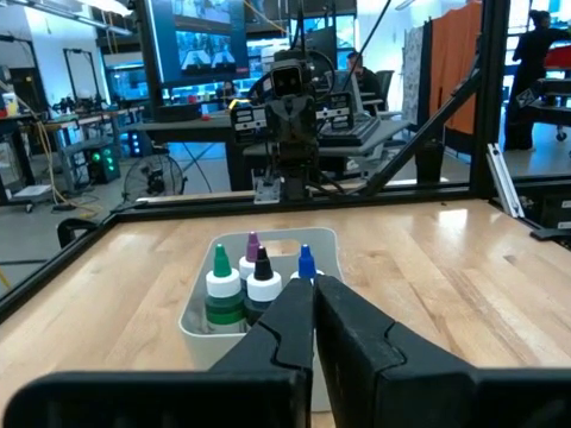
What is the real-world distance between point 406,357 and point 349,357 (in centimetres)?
1.4

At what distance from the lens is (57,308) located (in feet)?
1.569

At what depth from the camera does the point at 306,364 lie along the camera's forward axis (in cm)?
6.0

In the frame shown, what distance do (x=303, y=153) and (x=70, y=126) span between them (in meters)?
4.670

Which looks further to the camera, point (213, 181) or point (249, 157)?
point (213, 181)

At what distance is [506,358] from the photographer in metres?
0.344

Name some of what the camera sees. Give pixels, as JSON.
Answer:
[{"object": "orange partition panel", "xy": [451, 57]}]

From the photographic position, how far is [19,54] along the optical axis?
15.140 feet

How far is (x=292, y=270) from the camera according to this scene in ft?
1.537

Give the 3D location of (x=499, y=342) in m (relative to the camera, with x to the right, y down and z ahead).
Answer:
(0.200, 0.121, 0.365)

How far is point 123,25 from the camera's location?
5.266 meters

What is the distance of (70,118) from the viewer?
4.429m

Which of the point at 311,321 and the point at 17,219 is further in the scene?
the point at 17,219

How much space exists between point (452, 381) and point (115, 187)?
5016mm

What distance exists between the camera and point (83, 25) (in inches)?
200.01

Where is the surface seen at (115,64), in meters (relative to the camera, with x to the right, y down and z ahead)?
(-2.265, -1.991, 5.057)

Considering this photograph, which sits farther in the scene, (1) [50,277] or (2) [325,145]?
(2) [325,145]

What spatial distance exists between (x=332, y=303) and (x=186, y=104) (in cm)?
131.5
